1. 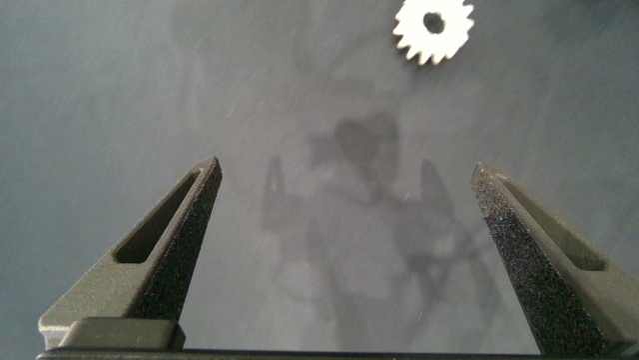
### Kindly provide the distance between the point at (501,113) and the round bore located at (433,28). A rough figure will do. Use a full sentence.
The segment joining the point at (501,113) and the round bore located at (433,28) has a length of 73 mm.

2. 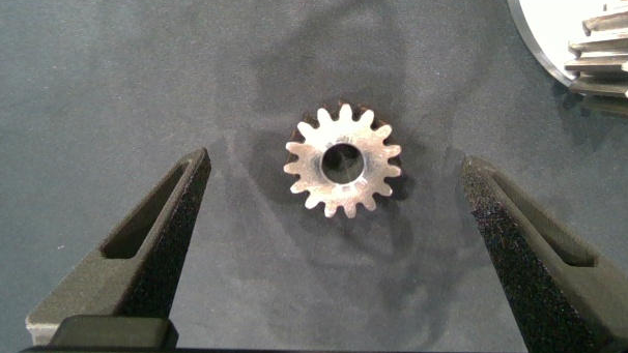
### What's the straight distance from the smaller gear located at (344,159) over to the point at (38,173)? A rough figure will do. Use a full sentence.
Measured in 3D, the distance from the smaller gear located at (344,159) to the point at (38,173) is 142 mm.

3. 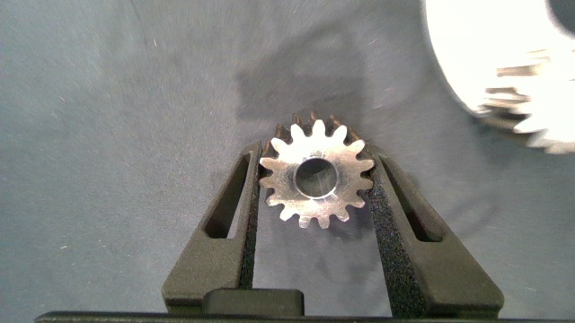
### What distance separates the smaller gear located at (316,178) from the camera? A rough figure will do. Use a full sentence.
The depth of the smaller gear located at (316,178) is 117 mm.

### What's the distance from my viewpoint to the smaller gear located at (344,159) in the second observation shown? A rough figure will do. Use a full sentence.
Seen from the camera, the smaller gear located at (344,159) in the second observation shown lies at a depth of 144 mm.

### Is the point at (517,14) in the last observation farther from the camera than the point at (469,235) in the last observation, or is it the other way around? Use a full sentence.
Between the point at (517,14) in the last observation and the point at (469,235) in the last observation, the one lying at greater depth is the point at (469,235) in the last observation.

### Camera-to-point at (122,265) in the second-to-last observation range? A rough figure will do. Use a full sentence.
The picture puts the point at (122,265) in the second-to-last observation at a depth of 74 mm.

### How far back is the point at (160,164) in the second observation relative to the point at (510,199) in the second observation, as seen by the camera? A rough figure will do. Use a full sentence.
How much farther the point at (160,164) in the second observation is than the point at (510,199) in the second observation from the camera: 50 mm.

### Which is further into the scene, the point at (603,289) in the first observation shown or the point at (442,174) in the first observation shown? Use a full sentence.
Of the point at (603,289) in the first observation shown and the point at (442,174) in the first observation shown, the more distant from the viewpoint is the point at (442,174) in the first observation shown.

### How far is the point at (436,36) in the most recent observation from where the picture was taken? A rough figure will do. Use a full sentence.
The camera depth at the point at (436,36) in the most recent observation is 131 mm.

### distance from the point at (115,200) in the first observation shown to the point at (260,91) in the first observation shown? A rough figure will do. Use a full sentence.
The real-world distance between the point at (115,200) in the first observation shown and the point at (260,91) in the first observation shown is approximately 138 mm.

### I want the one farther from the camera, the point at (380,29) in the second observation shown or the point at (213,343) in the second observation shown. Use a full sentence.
Of the point at (380,29) in the second observation shown and the point at (213,343) in the second observation shown, the one farther from the camera is the point at (213,343) in the second observation shown.

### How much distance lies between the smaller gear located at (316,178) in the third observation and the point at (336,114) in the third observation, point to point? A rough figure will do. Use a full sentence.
The direct distance between the smaller gear located at (316,178) in the third observation and the point at (336,114) in the third observation works out to 47 mm.

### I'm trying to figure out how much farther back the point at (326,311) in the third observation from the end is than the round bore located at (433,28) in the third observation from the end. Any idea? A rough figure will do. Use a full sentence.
The depth gap between the round bore located at (433,28) in the third observation from the end and the farther point at (326,311) in the third observation from the end is 48 mm.

